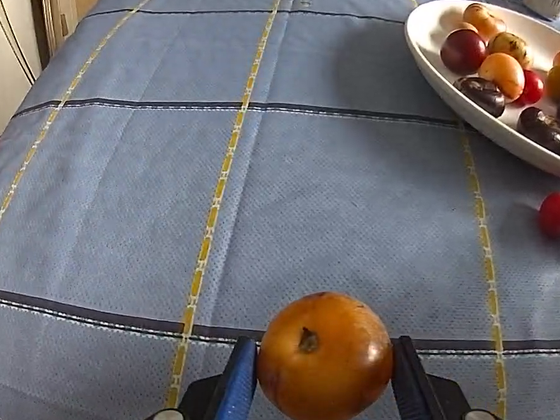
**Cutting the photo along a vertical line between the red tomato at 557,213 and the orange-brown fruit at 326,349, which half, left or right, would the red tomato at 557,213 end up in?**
right

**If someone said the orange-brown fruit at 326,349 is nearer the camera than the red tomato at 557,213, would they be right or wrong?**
right

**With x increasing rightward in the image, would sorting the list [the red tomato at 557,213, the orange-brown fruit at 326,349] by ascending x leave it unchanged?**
no

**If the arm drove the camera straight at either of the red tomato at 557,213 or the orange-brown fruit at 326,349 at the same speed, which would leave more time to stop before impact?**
the red tomato

